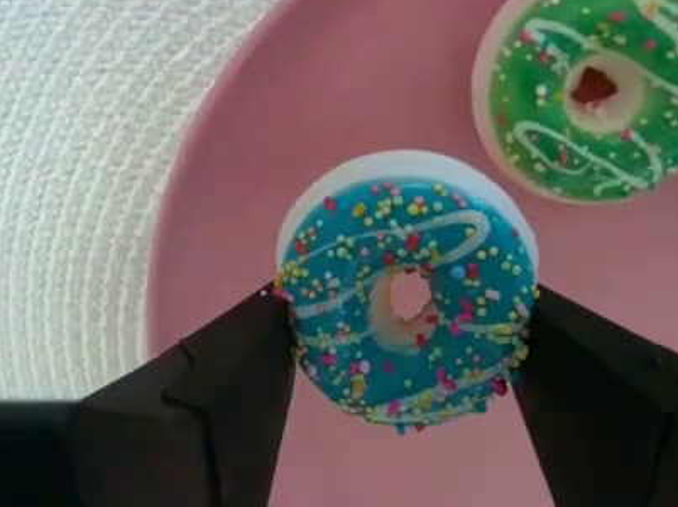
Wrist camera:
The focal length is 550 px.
does the gripper need to shift left to line up with the tiny green donut near column 599, row 81
Answer: No.
Does the robot need to move its hand up or down, as its camera sees things, to point at the tiny green donut near column 599, row 81?
Answer: Up.
